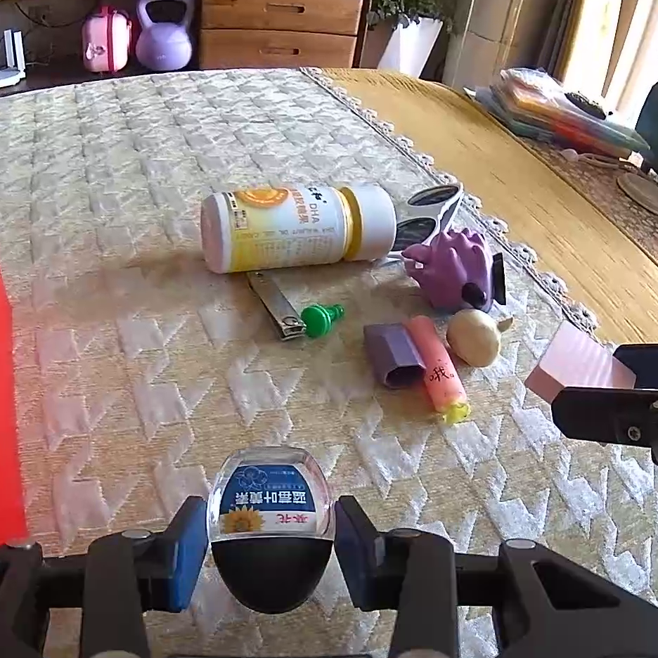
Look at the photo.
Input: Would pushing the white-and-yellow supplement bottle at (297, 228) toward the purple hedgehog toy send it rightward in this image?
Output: yes
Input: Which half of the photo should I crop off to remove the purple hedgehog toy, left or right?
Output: right
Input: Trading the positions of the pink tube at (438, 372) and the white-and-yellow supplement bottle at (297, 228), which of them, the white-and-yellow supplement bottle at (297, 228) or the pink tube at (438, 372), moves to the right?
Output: the white-and-yellow supplement bottle
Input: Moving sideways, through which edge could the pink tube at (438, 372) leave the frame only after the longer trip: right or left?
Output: left
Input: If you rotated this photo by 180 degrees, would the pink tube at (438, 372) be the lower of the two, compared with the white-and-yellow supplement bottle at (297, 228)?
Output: no
